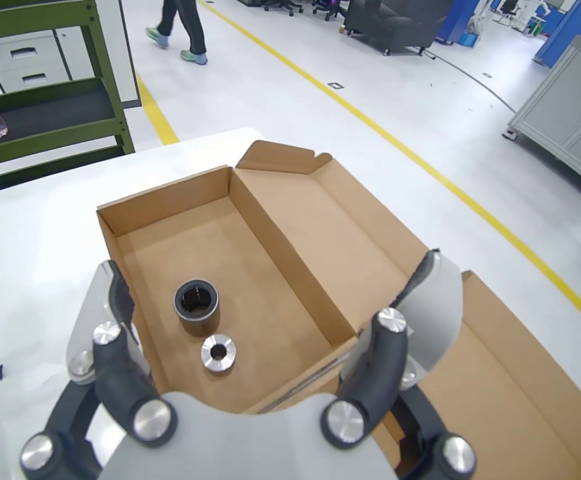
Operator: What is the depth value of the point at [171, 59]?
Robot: Roughly 201.5 cm.
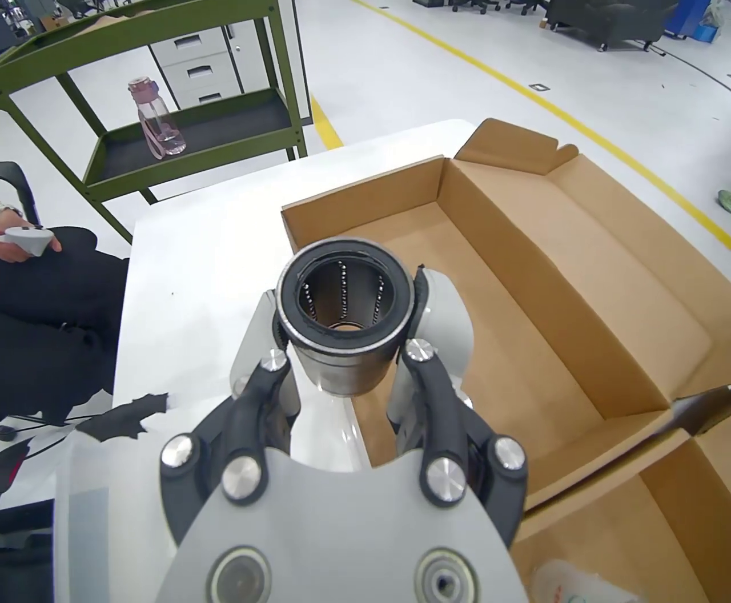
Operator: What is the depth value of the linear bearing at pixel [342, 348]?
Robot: Roughly 9.6 cm.
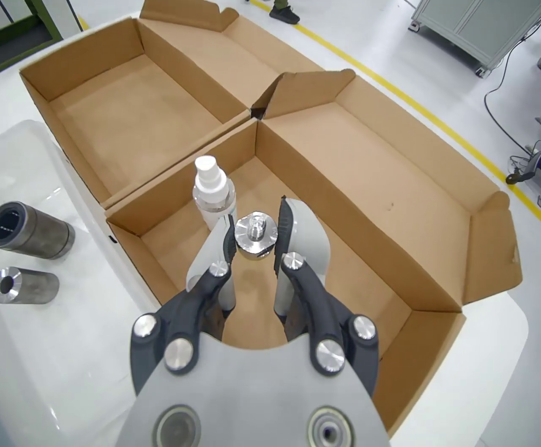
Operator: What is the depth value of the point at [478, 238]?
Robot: Roughly 24.2 cm.
